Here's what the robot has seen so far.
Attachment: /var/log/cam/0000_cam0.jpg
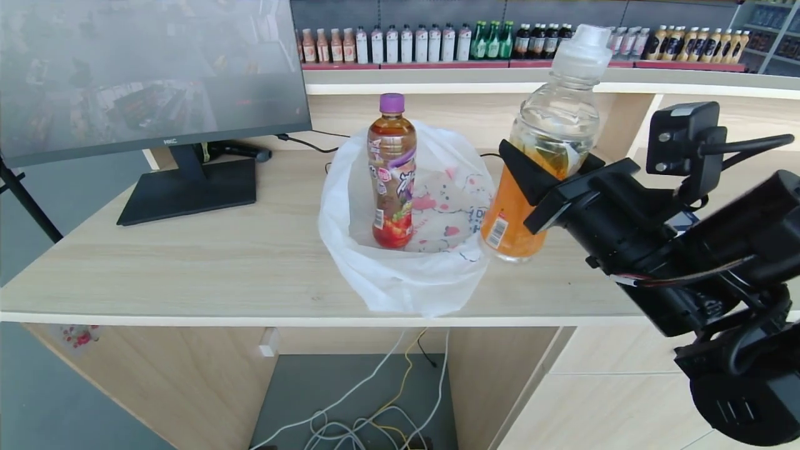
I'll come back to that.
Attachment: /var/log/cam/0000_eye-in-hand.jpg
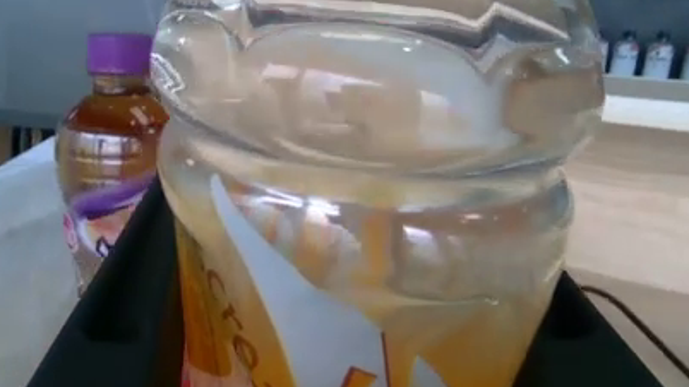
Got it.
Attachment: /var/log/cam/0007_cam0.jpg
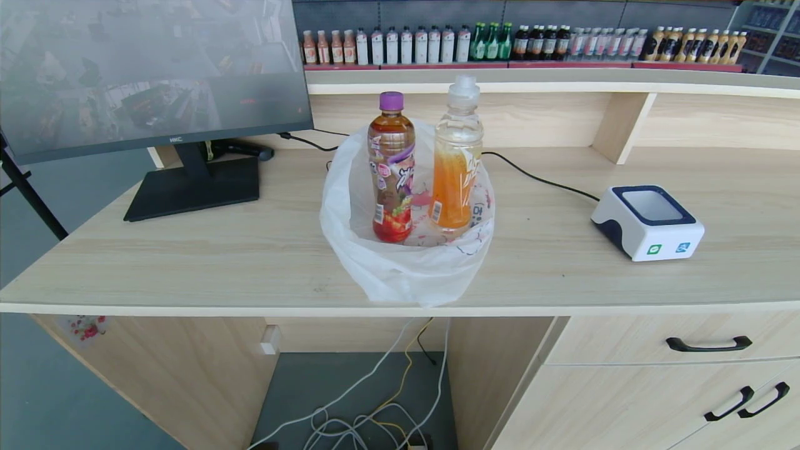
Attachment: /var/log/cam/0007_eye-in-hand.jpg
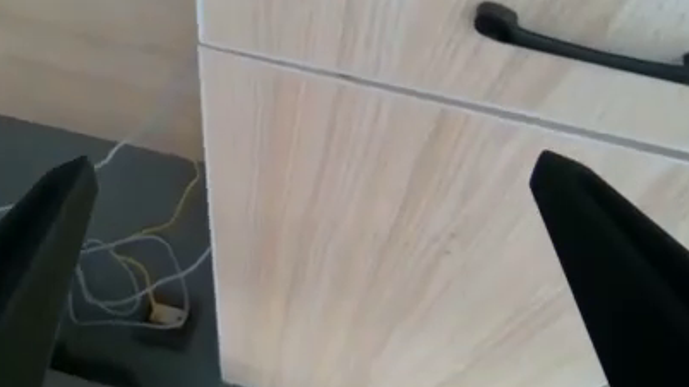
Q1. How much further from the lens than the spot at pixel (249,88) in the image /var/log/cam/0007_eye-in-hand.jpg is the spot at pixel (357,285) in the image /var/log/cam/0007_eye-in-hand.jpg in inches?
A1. The gap is 8.9 inches.

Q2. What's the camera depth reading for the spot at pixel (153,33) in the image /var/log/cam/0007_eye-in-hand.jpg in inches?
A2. 39.4 inches.

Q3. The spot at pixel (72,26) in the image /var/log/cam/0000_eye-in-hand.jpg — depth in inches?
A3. Its depth is about 20.3 inches.

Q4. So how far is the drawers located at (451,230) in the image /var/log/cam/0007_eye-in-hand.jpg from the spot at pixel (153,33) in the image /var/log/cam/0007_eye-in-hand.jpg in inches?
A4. About 28.9 inches, straight-line.

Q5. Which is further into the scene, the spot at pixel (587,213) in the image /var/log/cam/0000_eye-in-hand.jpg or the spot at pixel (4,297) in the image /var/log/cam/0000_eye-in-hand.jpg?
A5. The spot at pixel (587,213) in the image /var/log/cam/0000_eye-in-hand.jpg is more distant.

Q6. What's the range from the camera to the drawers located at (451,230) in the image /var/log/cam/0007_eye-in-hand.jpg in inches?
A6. Its depth is about 20.7 inches.

